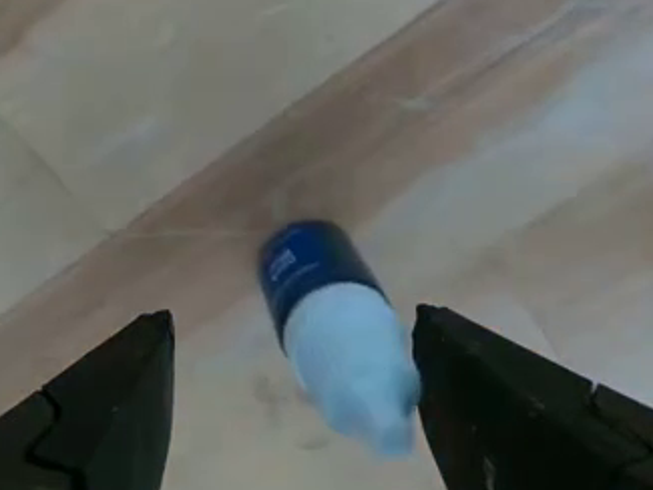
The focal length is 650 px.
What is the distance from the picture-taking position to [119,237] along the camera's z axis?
0.126 metres

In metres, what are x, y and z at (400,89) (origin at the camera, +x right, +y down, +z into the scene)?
(0.014, -0.029, 0.124)

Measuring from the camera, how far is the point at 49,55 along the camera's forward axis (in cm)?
10.7

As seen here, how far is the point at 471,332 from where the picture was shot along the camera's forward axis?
0.098m

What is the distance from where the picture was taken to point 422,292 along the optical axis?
0.146 m

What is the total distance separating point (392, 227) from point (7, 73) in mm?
80

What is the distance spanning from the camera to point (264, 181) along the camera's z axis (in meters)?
0.126

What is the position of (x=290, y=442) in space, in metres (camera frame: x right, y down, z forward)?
(-0.009, 0.047, 0.159)

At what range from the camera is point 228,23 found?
4.39 inches

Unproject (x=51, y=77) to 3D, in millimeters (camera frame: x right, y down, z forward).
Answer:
(-49, -30, 109)

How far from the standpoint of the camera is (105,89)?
11.2cm

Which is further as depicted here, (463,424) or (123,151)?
(123,151)

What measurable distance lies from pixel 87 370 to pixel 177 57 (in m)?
0.060

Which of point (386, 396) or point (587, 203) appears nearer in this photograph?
point (386, 396)

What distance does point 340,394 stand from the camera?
3.80 inches

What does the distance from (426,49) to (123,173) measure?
0.201 ft

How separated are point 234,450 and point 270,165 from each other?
0.072 m

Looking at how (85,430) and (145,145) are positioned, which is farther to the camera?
(145,145)

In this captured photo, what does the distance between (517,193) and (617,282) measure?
0.035 meters

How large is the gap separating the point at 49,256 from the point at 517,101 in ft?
0.317

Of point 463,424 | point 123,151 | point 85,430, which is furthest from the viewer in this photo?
point 123,151

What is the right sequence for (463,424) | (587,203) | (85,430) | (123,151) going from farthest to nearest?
(587,203) > (123,151) > (463,424) > (85,430)

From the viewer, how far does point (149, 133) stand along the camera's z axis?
117mm
